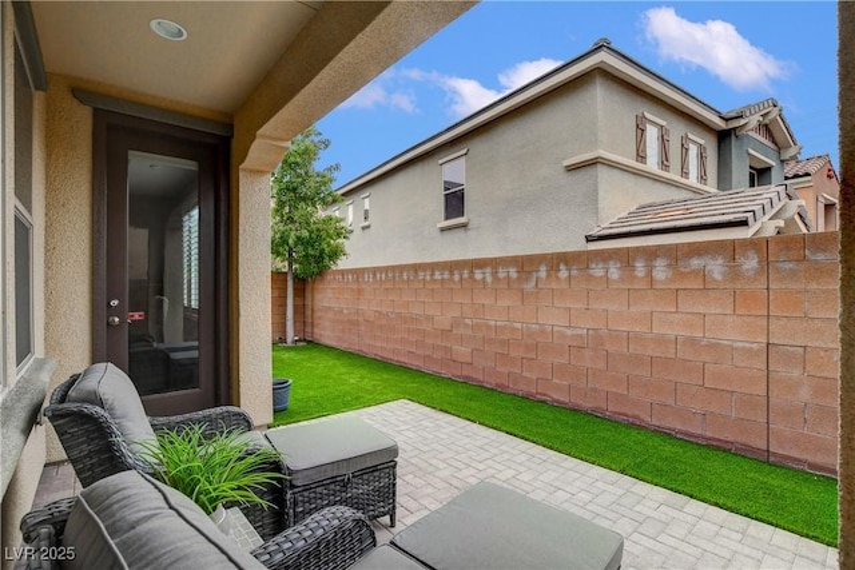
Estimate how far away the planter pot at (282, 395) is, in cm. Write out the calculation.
Edge pixels: (282, 377), (282, 411)
Real size ≈ 37.7 cm
Size in pixels = 411 - 377 = 34 px
Focal length ≈ 430 px
Depth = focal length × real size / size in pixels = 430 × 37.7 / 34 = 476.8 cm
